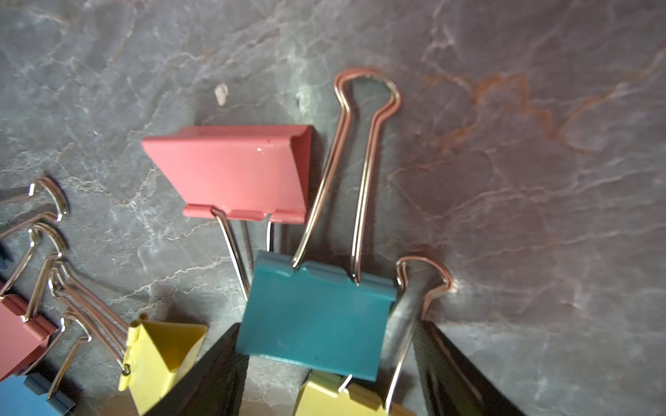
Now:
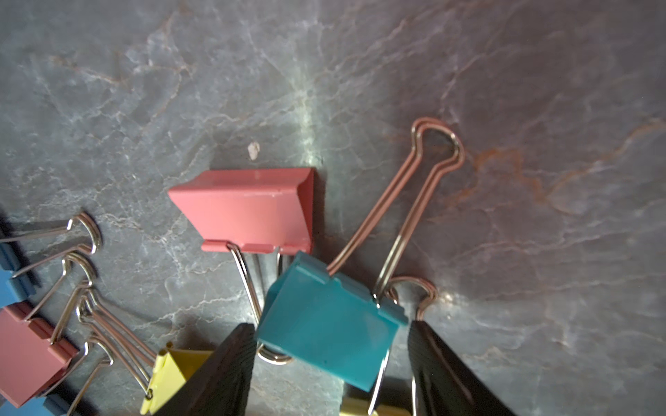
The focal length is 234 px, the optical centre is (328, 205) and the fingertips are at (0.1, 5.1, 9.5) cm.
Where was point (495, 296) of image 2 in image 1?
[497, 253]
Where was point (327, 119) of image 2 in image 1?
[302, 50]
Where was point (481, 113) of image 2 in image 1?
[481, 31]
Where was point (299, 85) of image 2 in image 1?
[268, 10]
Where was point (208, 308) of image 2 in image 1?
[184, 278]
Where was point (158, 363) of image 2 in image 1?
[130, 335]
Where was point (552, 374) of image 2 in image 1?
[560, 341]
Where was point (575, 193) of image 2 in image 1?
[593, 126]
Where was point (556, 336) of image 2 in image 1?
[566, 297]
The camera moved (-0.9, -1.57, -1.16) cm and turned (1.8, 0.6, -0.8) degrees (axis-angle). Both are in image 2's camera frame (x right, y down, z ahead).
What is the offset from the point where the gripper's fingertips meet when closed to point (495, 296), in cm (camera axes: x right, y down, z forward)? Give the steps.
Match in image 1: (497, 253)
Lens distortion: small
With the camera's turn undone = (497, 253) rotated by (-1.8, -0.6, 0.8) degrees = (494, 263)
Shift in y = 263 - 296 = -33 px
Pixels from centre = 263 - 205 = 58 px
Depth = (focal length * move down - pixels from centre * move ahead) / shift = (234 * (-1.57) - 58 * (-1.16)) / (-33) = (-367.38 - (-67.28)) / (-33) = -300.1 / (-33) = 9.1 cm
Right of the camera: about 6.5 cm
Down from the camera: about 3.3 cm
Offset = (right, down, depth) - fingertips = (6.5, 3.3, 9.1) - (0.1, 5.1, 9.5) = (6.4, -1.8, -0.4) cm
Would the fingertips close on that exact spot? no
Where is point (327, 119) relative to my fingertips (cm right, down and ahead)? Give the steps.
Match in image 1: (302, 50)
Lens distortion: small
With the camera's turn undone = (302, 50) rotated by (-1.8, -0.6, 0.8) degrees = (302, 60)
Shift in y = 60 - 119 = -59 px
Pixels from centre = 60 - 205 = -145 px
Depth = (focal length * move down - pixels from centre * move ahead) / shift = (234 * (-1.57) - (-145) * (-1.16)) / (-59) = (-367.38 - 168.2) / (-59) = -535.58 / (-59) = 9.1 cm
Right of the camera: about 0.0 cm
Down from the camera: about -3.1 cm
Offset = (right, down, depth) - fingertips = (0.0, -3.1, 9.1) - (0.1, 5.1, 9.5) = (-0.1, -8.2, -0.4) cm
Would the fingertips close on that exact spot? no
